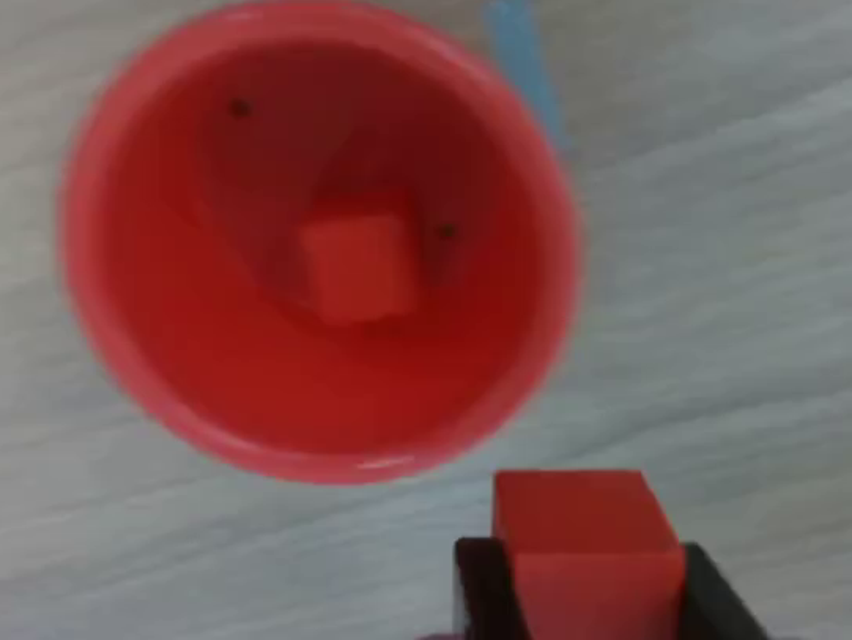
Input: To grasp the red cup, what opening width is needed? Roughly is fine. Tell me briefly.
Output: Best guess: 9 cm.
